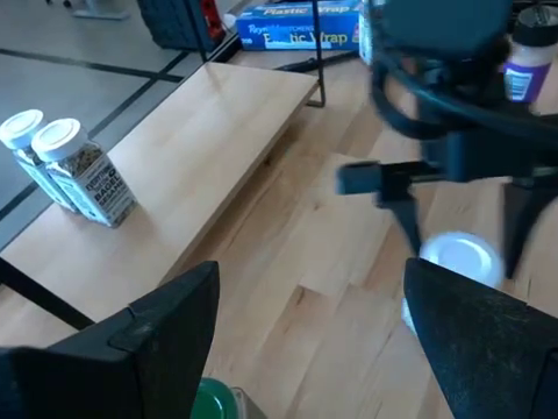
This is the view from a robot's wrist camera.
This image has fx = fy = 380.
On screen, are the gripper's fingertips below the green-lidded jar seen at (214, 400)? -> no
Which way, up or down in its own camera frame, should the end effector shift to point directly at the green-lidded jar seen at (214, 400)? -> down
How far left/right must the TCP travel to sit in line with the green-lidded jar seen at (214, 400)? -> 4.2 centimeters to the left
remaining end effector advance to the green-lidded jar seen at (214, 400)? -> 5.9 centimeters
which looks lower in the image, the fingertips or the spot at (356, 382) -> the spot at (356, 382)
